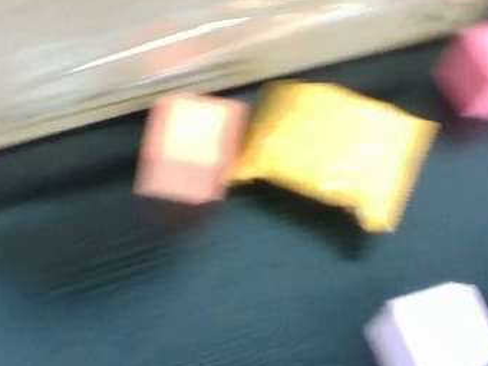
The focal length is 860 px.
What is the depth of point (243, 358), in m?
0.41
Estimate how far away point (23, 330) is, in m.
0.41
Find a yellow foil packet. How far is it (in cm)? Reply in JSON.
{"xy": [338, 147], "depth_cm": 44.5}
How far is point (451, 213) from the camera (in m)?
0.46
